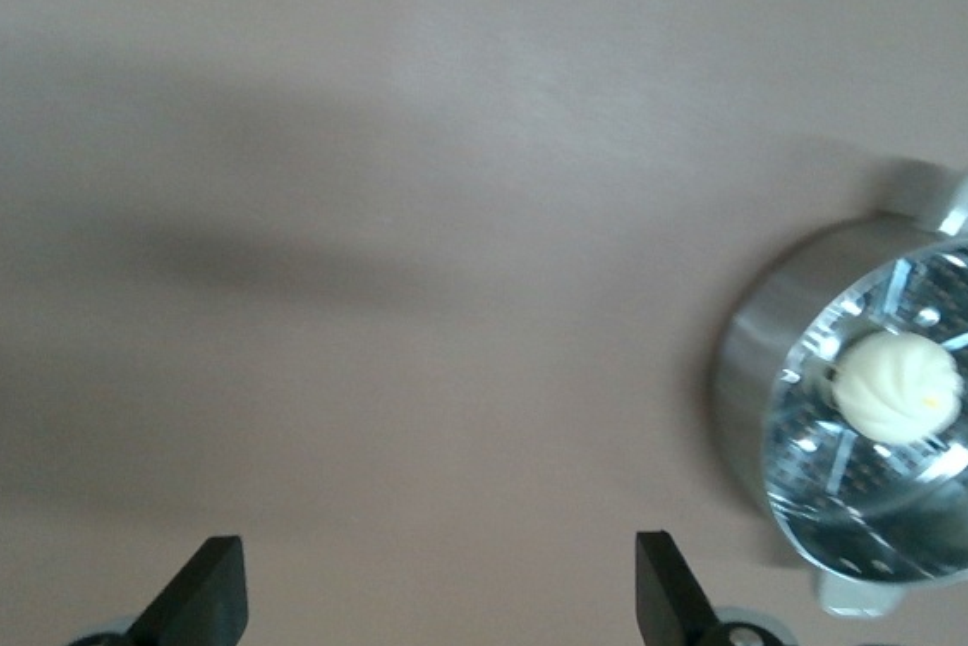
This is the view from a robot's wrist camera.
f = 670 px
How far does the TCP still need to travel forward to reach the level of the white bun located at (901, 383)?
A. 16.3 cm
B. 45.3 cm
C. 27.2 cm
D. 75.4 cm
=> C. 27.2 cm
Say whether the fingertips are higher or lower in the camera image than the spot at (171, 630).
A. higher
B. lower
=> A. higher
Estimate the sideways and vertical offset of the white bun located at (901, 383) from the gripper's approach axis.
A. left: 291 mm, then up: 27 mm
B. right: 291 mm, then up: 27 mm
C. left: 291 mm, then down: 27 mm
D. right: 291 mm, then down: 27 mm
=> D. right: 291 mm, then down: 27 mm
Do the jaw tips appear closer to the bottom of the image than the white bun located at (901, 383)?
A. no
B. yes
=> B. yes
